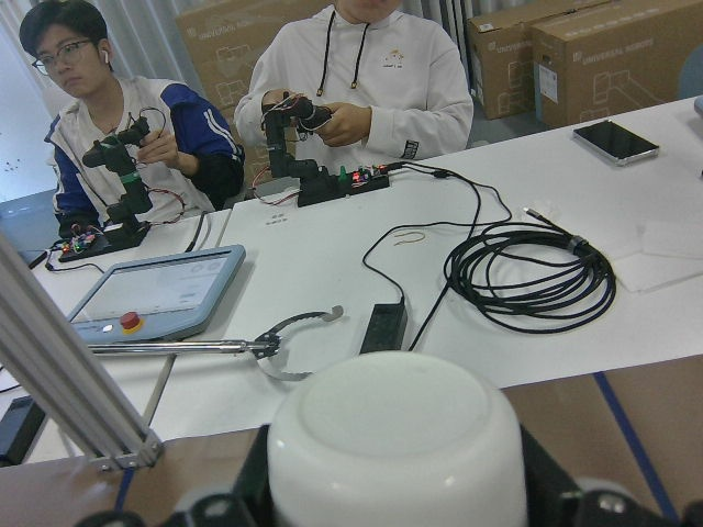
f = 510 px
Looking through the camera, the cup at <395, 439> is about 11 centimeters away.
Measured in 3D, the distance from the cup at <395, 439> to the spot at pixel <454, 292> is 65 centimeters.
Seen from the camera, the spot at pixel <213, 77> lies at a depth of 266 centimeters.
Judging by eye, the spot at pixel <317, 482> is 10 centimeters from the camera.
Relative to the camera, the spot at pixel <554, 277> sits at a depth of 68 centimeters.
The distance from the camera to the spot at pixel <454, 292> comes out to 74 centimeters.
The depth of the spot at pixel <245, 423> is 64 centimeters.
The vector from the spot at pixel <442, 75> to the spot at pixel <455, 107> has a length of 9 centimeters.
